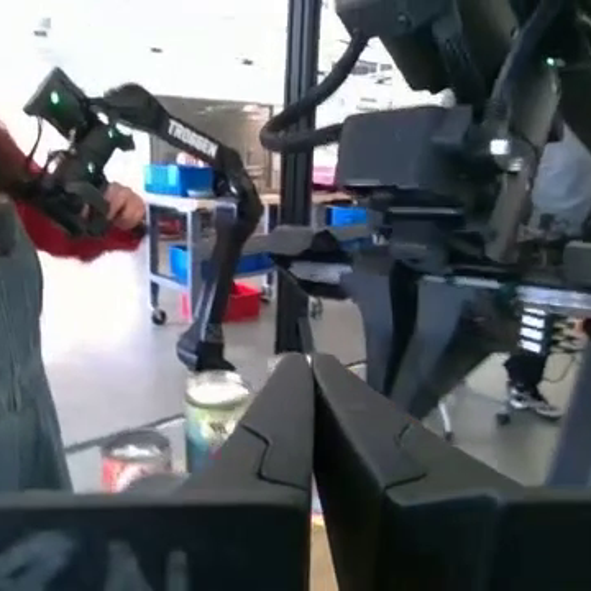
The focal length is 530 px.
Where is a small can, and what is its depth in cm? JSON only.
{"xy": [135, 452], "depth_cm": 48.2}
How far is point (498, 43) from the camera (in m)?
0.238
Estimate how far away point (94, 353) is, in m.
3.199
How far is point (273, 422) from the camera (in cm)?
7.4
